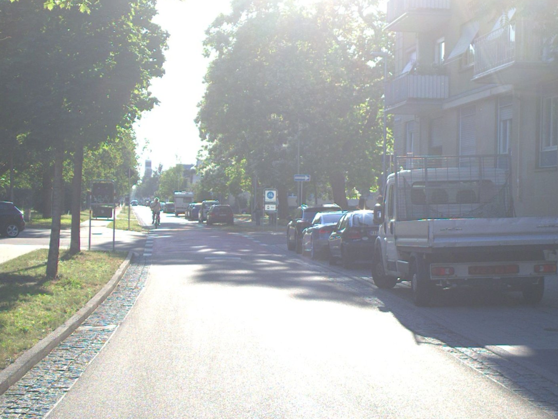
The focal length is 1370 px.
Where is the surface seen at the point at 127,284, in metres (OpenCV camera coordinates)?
(-2.78, 1.37, 25.13)

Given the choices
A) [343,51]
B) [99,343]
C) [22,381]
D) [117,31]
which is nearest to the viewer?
[22,381]

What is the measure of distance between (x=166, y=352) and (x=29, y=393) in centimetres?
309

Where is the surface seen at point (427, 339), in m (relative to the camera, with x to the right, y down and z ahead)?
(1.74, 1.52, 16.00)

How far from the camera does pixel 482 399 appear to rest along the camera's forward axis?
1096 cm

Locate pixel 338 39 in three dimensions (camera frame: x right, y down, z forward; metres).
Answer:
(3.18, -8.91, 72.29)

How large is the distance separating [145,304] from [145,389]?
9098 millimetres

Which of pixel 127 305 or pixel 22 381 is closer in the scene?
pixel 22 381

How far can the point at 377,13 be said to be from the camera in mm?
74478

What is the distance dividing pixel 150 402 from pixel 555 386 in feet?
12.5

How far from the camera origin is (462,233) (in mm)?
19947

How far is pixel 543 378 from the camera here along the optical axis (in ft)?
41.2

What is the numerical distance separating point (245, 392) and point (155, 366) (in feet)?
6.69

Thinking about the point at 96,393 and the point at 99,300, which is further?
the point at 99,300

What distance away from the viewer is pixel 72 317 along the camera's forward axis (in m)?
17.1

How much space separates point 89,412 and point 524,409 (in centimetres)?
329

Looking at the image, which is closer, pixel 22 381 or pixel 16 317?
pixel 22 381

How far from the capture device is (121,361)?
1303 centimetres

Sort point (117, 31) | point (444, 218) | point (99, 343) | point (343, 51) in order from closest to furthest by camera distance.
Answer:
point (99, 343) < point (444, 218) < point (117, 31) < point (343, 51)

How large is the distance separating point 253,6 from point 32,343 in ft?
215

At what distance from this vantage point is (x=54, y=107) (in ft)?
75.9

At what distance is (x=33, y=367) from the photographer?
12495 mm

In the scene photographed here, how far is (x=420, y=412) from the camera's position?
9983 mm
